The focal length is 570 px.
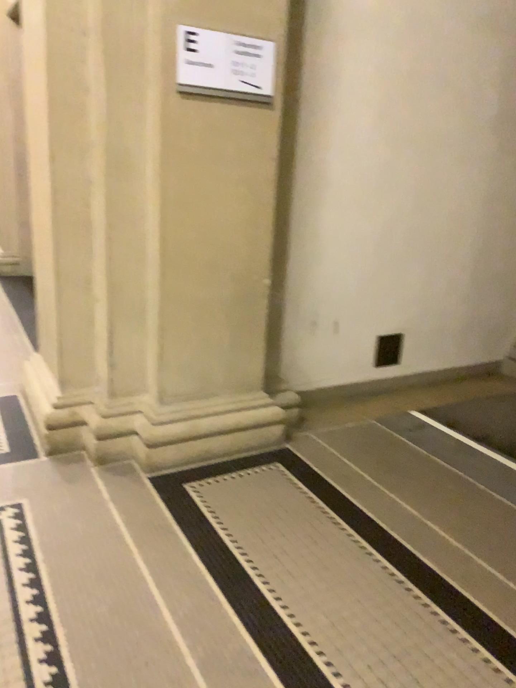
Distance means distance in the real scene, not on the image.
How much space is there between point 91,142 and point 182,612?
1.85m

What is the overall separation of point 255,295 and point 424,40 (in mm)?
1675

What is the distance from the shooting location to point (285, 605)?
180cm

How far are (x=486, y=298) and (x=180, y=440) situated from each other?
7.67 feet

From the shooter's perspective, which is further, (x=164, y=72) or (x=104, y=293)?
(x=104, y=293)

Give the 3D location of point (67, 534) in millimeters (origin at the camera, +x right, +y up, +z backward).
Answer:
(-690, -721, -2064)

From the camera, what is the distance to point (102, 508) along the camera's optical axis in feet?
7.34

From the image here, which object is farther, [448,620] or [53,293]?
[53,293]

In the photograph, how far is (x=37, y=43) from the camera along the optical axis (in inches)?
92.6

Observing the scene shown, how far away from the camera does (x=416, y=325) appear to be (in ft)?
11.6

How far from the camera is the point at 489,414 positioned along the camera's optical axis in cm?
354

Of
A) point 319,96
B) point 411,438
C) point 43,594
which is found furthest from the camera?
point 411,438

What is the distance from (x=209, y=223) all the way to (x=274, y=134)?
467 mm

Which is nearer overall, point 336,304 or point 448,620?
point 448,620

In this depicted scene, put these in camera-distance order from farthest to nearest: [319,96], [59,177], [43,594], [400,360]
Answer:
[400,360] → [319,96] → [59,177] → [43,594]

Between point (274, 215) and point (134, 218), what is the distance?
61 cm

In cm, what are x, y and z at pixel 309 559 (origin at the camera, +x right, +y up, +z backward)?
(19, -79, -203)

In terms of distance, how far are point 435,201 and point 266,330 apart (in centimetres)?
141

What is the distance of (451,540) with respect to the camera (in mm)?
2176

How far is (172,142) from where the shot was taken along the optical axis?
2307mm

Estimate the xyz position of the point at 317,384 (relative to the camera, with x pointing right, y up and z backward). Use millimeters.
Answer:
(347, -276, -3277)

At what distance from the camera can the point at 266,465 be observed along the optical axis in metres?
2.67

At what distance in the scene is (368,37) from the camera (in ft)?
9.25
